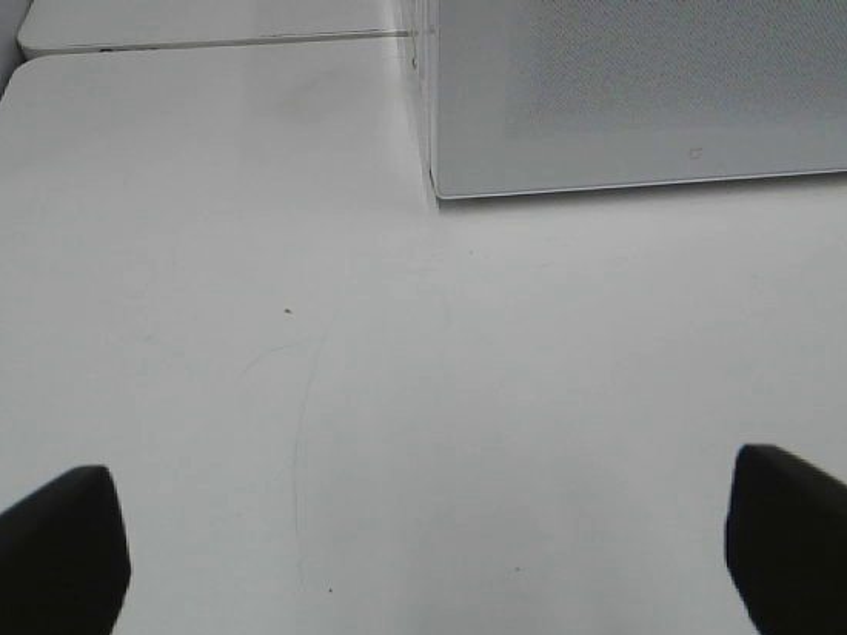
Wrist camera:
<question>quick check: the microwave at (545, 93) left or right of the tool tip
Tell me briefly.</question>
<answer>From what I can see, right.</answer>
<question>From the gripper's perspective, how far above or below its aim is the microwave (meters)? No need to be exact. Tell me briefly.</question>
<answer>I'd say 0.04 m up.</answer>
